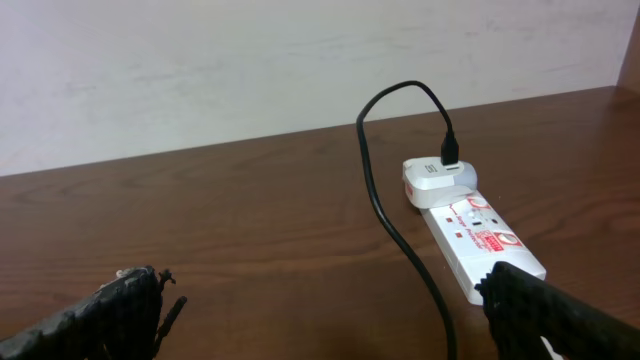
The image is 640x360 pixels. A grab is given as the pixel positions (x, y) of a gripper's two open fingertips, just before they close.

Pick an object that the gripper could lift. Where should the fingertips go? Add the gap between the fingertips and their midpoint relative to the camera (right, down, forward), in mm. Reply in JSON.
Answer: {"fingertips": [[354, 190], [383, 184]], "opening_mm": 32, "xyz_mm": [54, 10, 341]}

